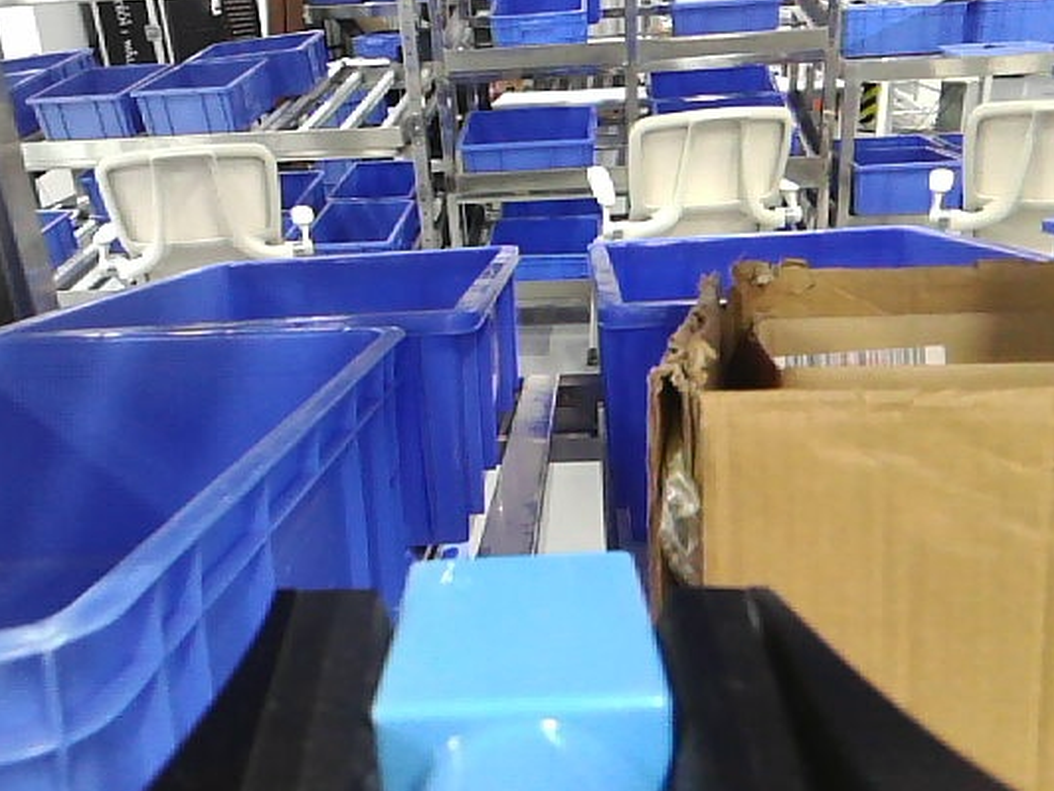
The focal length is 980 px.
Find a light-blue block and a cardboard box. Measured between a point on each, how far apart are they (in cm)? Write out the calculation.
Light-blue block: at (525, 703), depth ~ 9.2 cm
Cardboard box: at (950, 517), depth ~ 31.5 cm
Difference across the image ~ 13.8 cm
Depth difference = 31.5 - 9.2 = 22.3 cm
Distance = sqrt(difference across the image**2 + depth difference**2) = sqrt(13.8**2 + 22.3**2) = 26.2 cm
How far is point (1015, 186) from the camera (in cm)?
221.9
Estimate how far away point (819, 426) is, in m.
0.317
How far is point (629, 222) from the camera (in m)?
2.433
